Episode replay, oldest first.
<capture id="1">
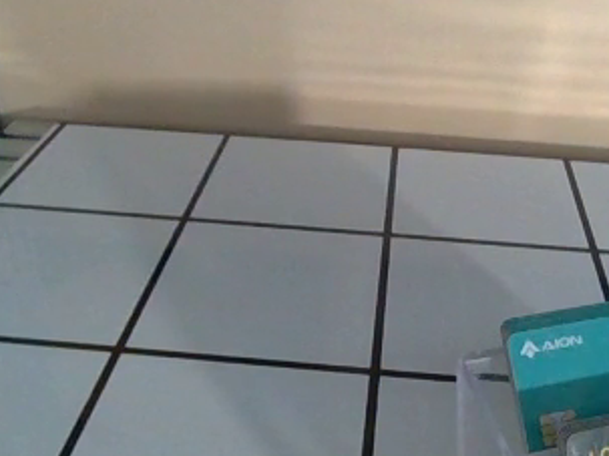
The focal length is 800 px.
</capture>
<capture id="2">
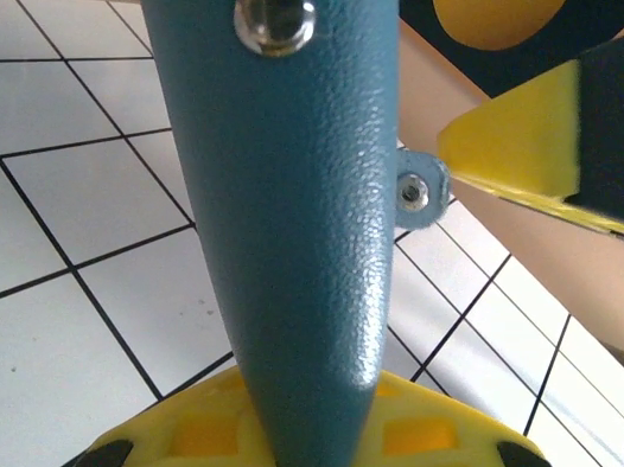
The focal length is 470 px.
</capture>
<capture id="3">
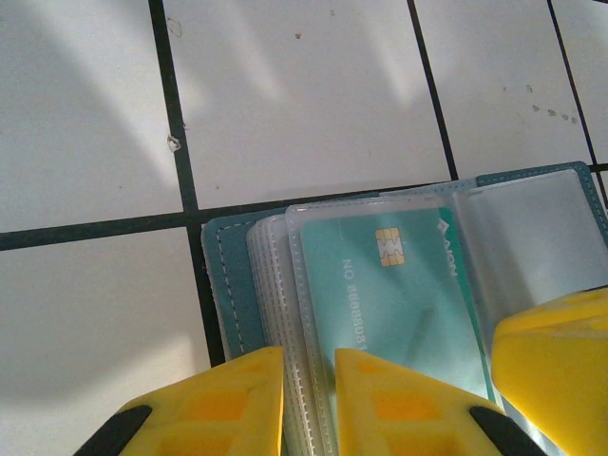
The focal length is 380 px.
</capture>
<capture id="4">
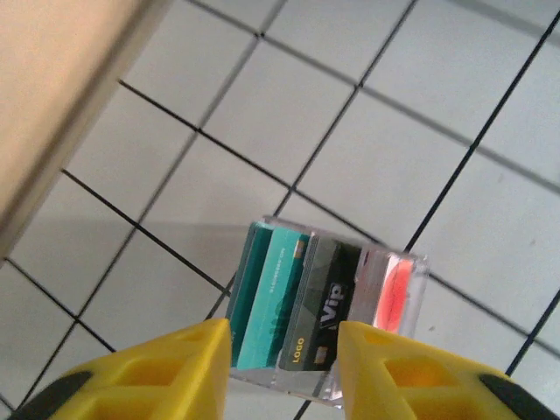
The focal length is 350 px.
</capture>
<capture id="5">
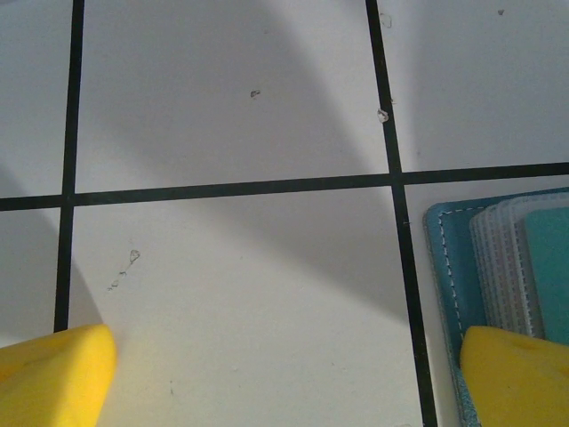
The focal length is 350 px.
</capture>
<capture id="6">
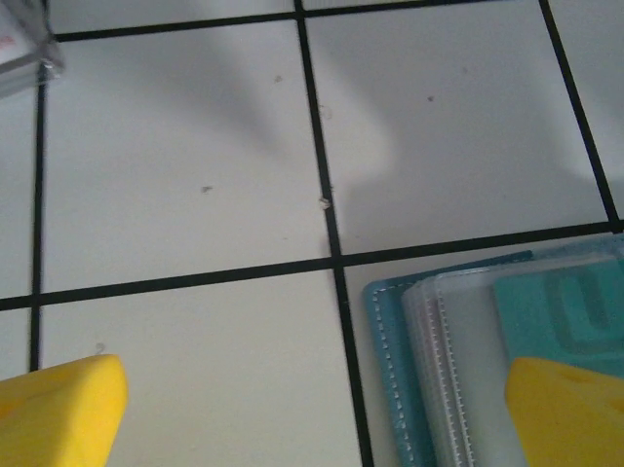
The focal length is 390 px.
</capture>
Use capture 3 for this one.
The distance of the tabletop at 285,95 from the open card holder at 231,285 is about 6.2 cm.
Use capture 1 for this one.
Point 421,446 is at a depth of 26.7 cm.
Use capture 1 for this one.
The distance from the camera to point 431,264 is 36.3 cm.
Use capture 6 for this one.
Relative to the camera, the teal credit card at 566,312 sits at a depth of 12.2 cm.
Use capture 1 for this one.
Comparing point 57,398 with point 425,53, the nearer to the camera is point 57,398.
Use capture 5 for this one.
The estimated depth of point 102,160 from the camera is 10.8 cm.
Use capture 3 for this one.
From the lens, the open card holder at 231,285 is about 9.8 cm away.
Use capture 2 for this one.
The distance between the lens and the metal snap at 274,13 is 3.9 cm.
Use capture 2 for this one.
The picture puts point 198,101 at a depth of 4.6 cm.
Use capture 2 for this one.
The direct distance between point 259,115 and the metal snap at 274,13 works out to 0.9 cm.
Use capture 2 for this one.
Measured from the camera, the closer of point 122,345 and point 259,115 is point 259,115.
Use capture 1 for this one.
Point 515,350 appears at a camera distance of 20.5 cm.
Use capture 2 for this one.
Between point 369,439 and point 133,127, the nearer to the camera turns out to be point 369,439.
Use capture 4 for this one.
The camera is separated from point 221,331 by 8.4 cm.
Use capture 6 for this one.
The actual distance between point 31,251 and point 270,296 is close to 8.2 cm.
